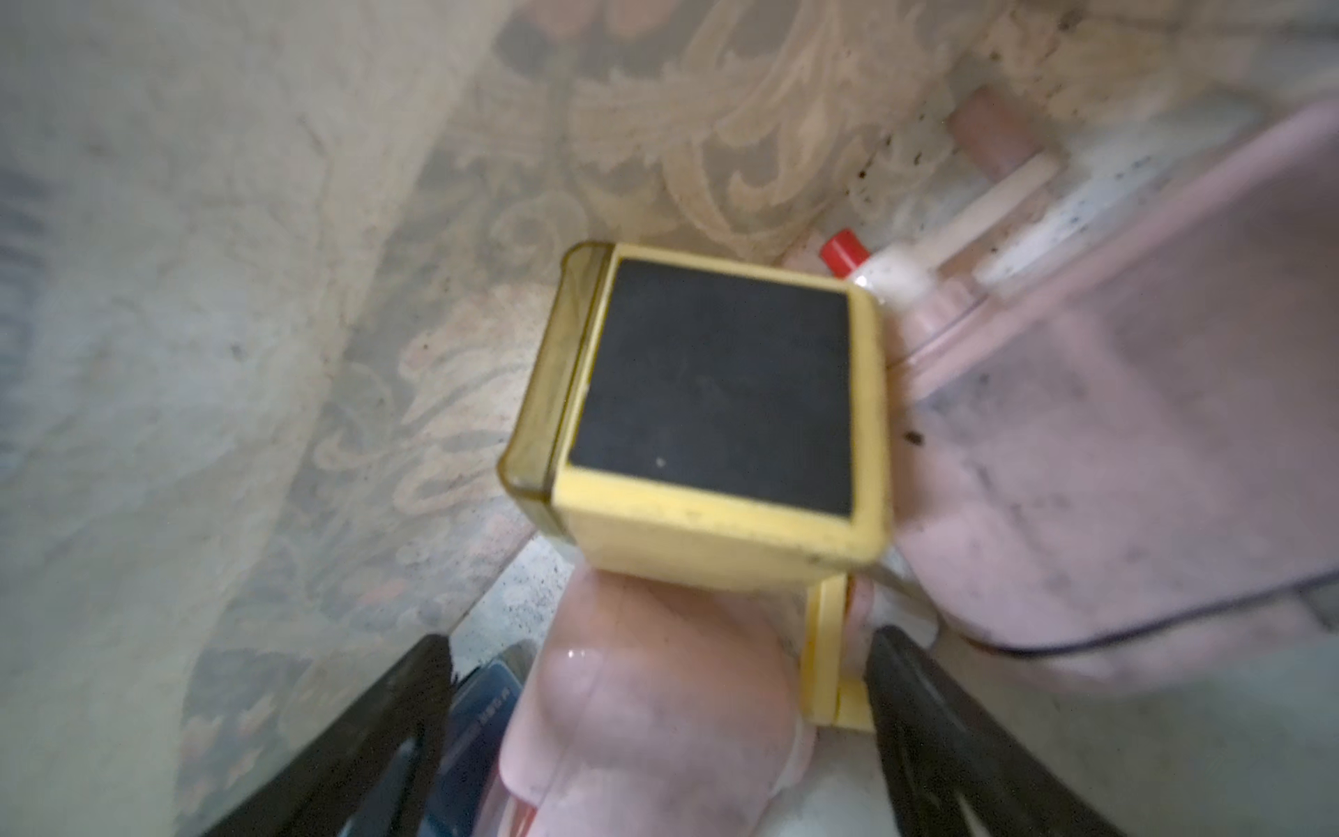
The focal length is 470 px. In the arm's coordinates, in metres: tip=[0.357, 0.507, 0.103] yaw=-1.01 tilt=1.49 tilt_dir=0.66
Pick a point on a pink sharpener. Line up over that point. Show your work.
Pink sharpener: at (651, 696)
Going straight down, the gripper lands at: (802, 745)
Gap right in the picture ≈ -0.020 m
Gap up in the picture ≈ 0.008 m
Picture right, in the arm's axes = (cos(yaw), sin(yaw)) = (cos(-1.01), sin(-1.01)) = (0.532, -0.847)
Picture up, in the arm's axes = (-sin(yaw), cos(yaw)) = (0.847, 0.532)
Move = gap right · picture right + gap up · picture up = -0.020 · (0.532, -0.847) + 0.008 · (0.847, 0.532) = (-0.004, 0.021) m
Goal = tip + move = (0.357, 0.507) + (-0.004, 0.021) = (0.353, 0.528) m
Distance to move = √((-0.004)² + 0.021²) = 0.021 m
Lined up before the move (within 0.02 m)? 0.021 ≥ 0.02, so no
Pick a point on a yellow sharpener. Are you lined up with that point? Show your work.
Yellow sharpener: at (709, 406)
Going straight down, the gripper lands at: (802, 745)
Gap right in the picture ≈ 0.046 m (as if seen from straight overhead; perspective puts the point's pixel left of the landing spot)
Gap up in the picture ≈ 0.008 m
Picture right, in the arm's axes = (cos(yaw), sin(yaw)) = (cos(-1.01), sin(-1.01)) = (0.532, -0.847)
Picture up, in the arm's axes = (-sin(yaw), cos(yaw)) = (0.847, 0.532)
Move = gap right · picture right + gap up · picture up = 0.046 · (0.532, -0.847) + 0.008 · (0.847, 0.532) = (0.031, -0.035) m
Goal = tip + move = (0.357, 0.507) + (0.031, -0.035) = (0.388, 0.472) m
Distance to move = √(0.031² + (-0.035)²) = 0.047 m
Lined up (within 0.02 m)? 0.047 ≥ 0.02, so no
